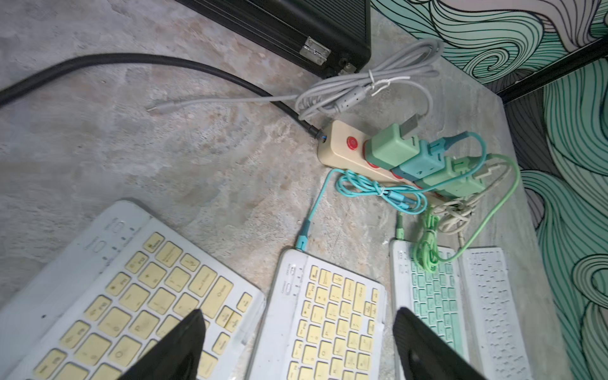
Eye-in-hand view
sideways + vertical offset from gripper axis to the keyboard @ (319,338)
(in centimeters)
right by 2.0 / down by 13.3
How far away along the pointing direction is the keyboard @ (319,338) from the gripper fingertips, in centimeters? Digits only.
7.0
